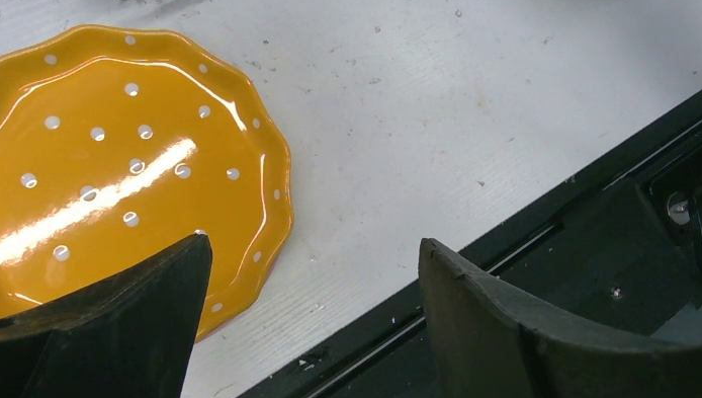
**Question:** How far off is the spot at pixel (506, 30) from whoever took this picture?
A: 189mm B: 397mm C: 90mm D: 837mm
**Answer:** B

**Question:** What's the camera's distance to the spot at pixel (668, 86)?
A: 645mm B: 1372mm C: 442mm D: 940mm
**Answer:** C

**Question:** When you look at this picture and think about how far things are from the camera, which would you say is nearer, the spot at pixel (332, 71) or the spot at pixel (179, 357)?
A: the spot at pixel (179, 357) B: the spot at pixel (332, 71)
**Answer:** A

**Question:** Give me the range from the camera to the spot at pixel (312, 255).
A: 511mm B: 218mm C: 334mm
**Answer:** C

